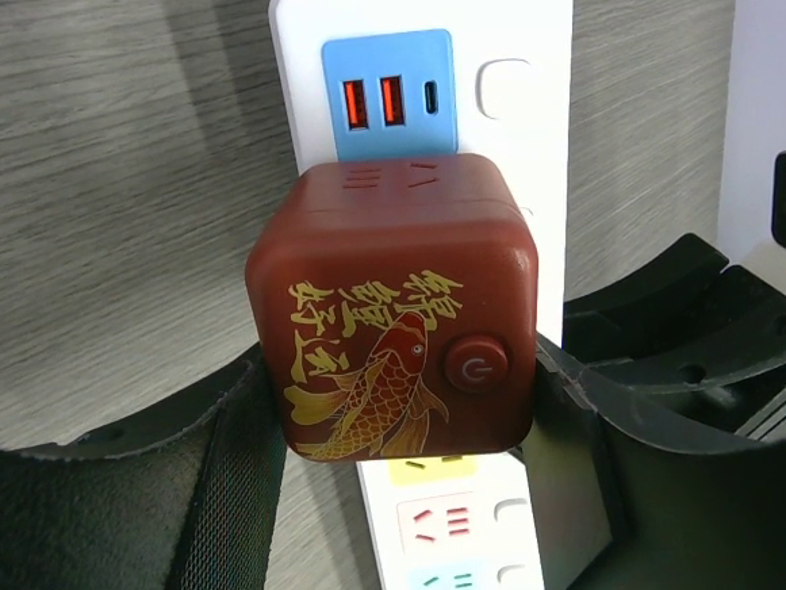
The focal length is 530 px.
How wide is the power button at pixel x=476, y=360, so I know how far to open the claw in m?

0.012 m

